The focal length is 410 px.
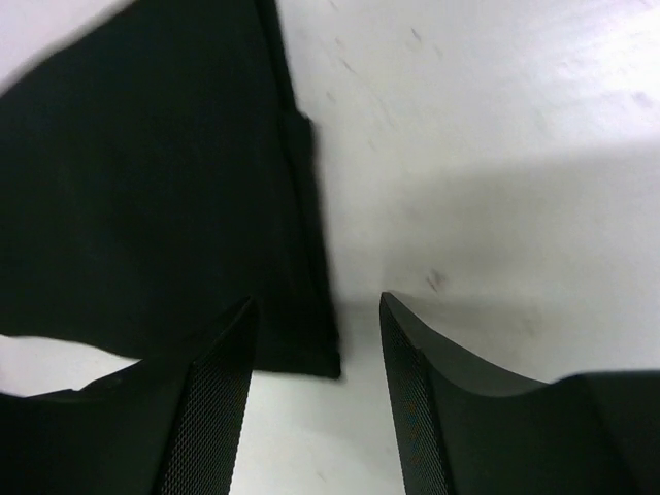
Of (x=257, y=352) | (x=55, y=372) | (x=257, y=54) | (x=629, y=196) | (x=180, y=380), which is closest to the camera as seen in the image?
(x=180, y=380)

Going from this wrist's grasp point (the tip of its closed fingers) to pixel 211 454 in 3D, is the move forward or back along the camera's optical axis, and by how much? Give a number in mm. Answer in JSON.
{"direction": "back", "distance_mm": 53}

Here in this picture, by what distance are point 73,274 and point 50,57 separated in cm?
13.4

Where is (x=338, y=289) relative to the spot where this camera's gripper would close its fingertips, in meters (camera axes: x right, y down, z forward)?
(0.008, -0.004, 0.014)

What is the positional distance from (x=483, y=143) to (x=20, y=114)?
288 millimetres

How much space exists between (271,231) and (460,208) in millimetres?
78

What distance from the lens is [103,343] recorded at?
0.899 ft

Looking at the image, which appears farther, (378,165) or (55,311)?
(55,311)

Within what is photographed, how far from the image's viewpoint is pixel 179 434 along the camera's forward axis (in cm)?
7.7

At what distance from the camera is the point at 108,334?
0.871 ft

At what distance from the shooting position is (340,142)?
14.8cm

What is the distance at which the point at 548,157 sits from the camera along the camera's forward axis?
0.373ft

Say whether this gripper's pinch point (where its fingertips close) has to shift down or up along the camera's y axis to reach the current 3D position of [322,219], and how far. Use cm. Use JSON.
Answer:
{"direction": "up", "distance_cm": 3.2}

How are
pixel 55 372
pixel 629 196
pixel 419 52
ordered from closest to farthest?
1. pixel 629 196
2. pixel 419 52
3. pixel 55 372

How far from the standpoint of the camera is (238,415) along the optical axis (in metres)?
0.12

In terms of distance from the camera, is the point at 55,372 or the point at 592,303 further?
the point at 55,372

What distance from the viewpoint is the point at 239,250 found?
0.18 m

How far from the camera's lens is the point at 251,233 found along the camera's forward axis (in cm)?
17.8

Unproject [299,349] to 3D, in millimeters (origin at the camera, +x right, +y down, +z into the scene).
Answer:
(-14, 43, 179)

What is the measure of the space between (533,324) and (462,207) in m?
0.04

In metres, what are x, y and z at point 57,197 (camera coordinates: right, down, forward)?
(-0.176, -0.034, 0.257)

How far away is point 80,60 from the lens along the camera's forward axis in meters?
0.22

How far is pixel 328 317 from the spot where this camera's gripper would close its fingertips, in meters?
0.02

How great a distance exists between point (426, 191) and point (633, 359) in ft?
0.25

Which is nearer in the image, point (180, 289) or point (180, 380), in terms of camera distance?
point (180, 380)

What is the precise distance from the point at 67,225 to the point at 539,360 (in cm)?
27.5

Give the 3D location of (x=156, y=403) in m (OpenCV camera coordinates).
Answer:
(-0.029, 0.025, 0.067)
